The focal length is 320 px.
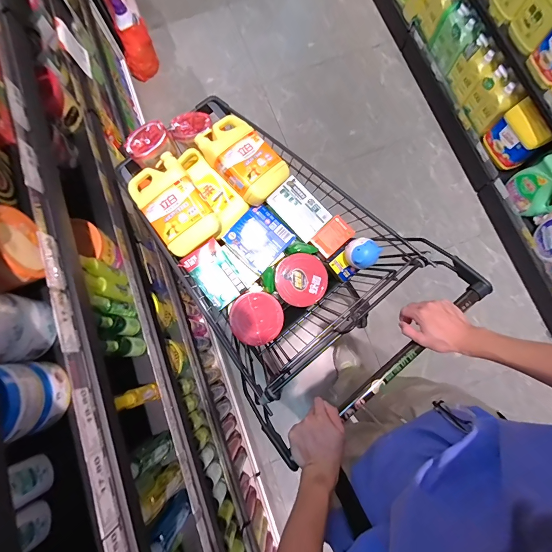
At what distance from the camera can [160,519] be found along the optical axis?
0.605m

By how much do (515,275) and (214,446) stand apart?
59.53 inches

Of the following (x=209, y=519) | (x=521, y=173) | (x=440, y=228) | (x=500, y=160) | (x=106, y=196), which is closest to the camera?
(x=209, y=519)

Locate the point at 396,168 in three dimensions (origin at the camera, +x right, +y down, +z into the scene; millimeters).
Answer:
(610, -544, 1642)

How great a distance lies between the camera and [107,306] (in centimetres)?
63.4

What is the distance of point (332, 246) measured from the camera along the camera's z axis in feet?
2.745

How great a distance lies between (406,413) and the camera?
0.609 metres

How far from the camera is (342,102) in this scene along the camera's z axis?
1806mm

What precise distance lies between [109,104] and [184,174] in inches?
26.07

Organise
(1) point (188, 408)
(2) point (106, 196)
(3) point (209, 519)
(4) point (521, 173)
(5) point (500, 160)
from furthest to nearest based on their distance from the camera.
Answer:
(5) point (500, 160) → (4) point (521, 173) → (1) point (188, 408) → (2) point (106, 196) → (3) point (209, 519)

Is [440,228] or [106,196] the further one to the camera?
[440,228]

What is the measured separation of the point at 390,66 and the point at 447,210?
2.769ft

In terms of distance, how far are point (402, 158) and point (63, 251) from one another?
1.548 meters

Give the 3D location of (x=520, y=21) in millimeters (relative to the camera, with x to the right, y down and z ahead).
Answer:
(895, -933, 1186)

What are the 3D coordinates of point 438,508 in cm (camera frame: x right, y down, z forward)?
(18.3, 26.2, 36.4)

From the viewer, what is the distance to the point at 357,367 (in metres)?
1.397

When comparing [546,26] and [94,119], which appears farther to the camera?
[546,26]

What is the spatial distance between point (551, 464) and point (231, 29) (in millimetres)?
2292

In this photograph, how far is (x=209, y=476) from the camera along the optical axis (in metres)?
0.831

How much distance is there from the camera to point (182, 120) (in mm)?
835

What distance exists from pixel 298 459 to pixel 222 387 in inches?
31.59

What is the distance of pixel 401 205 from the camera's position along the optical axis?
65.84 inches

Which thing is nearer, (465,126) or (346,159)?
(465,126)
